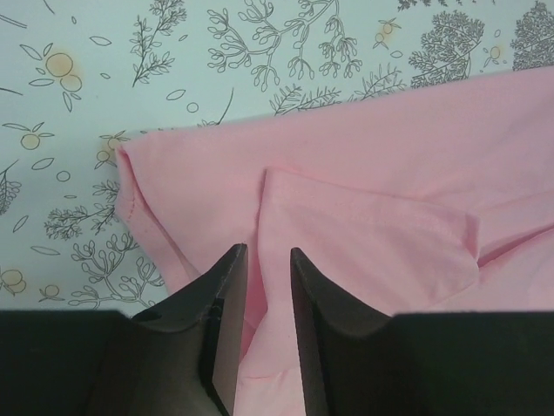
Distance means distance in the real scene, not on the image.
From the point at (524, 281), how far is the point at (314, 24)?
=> Around 11.0 inches, point to point.
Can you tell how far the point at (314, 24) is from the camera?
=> Depth: 8.3 inches.
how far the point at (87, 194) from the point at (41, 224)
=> It comes to 1.1 inches.
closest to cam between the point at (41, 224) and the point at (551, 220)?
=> the point at (41, 224)
